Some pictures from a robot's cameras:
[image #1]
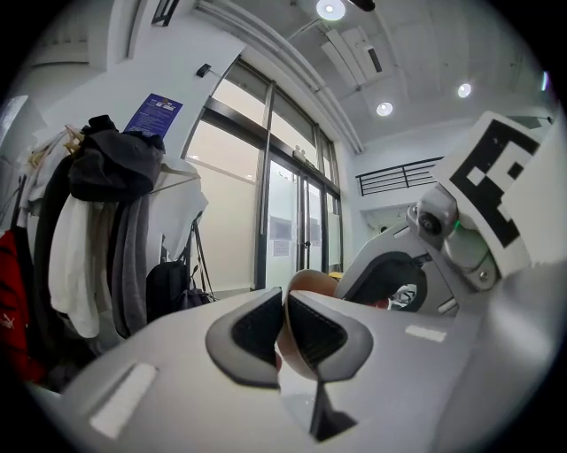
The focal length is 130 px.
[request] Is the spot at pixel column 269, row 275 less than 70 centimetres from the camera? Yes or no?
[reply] no
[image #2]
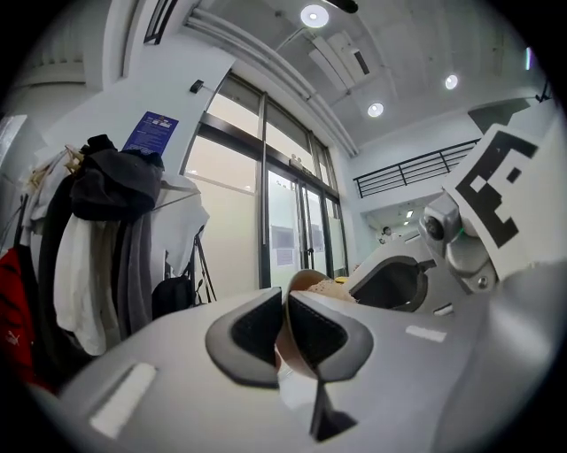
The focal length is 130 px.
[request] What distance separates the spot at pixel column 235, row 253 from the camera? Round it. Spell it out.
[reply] one hundred thirty-two centimetres
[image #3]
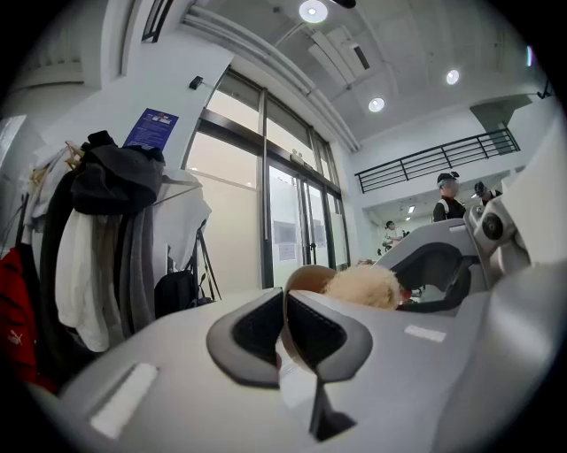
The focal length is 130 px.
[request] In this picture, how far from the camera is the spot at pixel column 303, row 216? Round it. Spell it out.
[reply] two hundred twelve centimetres
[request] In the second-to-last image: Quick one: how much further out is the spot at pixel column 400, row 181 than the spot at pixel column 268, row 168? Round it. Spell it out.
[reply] one hundred forty centimetres
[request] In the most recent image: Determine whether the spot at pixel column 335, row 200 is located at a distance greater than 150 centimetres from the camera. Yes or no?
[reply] yes
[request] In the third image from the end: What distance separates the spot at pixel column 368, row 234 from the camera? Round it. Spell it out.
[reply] four hundred sixty centimetres
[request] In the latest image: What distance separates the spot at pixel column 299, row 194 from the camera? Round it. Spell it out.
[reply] two hundred seventeen centimetres
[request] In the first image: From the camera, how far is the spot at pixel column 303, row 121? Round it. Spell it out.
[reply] two hundred seventy-five centimetres
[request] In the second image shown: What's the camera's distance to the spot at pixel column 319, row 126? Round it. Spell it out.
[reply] three hundred ten centimetres
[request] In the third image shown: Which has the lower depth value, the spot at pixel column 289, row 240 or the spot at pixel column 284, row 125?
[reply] the spot at pixel column 289, row 240
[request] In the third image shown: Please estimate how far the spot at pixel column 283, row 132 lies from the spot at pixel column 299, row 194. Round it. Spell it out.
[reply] one hundred thirty-four centimetres
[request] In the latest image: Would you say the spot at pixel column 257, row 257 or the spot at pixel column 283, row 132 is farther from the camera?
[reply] the spot at pixel column 283, row 132
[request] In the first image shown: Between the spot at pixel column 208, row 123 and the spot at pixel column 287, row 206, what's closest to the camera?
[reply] the spot at pixel column 208, row 123
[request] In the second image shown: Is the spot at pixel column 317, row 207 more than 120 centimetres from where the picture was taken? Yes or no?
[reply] yes
